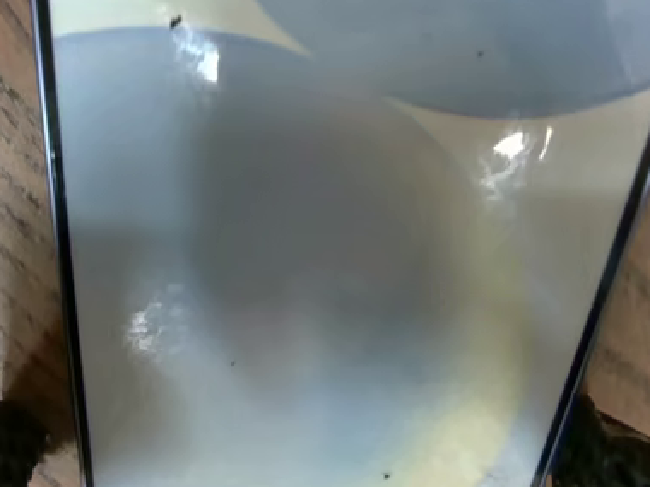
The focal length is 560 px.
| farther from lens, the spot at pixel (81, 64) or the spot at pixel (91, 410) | spot at pixel (91, 410) |
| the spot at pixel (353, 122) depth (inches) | 3.0 |
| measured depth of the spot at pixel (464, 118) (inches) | 3.0 |
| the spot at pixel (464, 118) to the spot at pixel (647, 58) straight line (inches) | 1.0 |
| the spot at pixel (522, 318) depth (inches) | 3.5 |
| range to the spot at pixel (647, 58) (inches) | 2.9 |
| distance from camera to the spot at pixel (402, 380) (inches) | 3.6 |
